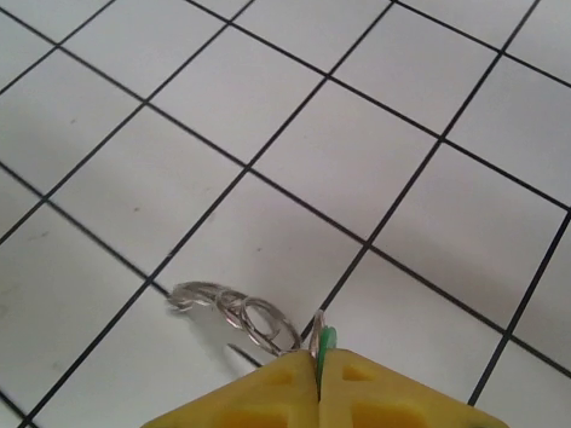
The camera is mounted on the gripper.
the spot at (146, 151) further from lens than the spot at (76, 404)
(A) Yes (B) No
(A) Yes
Give the depth of the spot at (110, 157) relative to the camera.
(A) 687 millimeters (B) 88 millimeters (C) 175 millimeters (D) 347 millimeters
(D) 347 millimeters
is the camera less than 470 millimeters away from the spot at (459, 51)
(A) No (B) Yes
(B) Yes
Length of the straight line joining the spot at (146, 151) and the spot at (459, 51)?
(A) 254 millimeters (B) 153 millimeters
(A) 254 millimeters
depth from camera for the spot at (544, 116)
(A) 343 millimeters (B) 165 millimeters
(A) 343 millimeters
Estimate depth: the spot at (294, 86).
(A) 236 millimeters (B) 365 millimeters
(B) 365 millimeters
What's the camera's distance to the spot at (288, 58)?
(A) 377 millimeters (B) 213 millimeters (C) 667 millimeters (D) 120 millimeters
(A) 377 millimeters
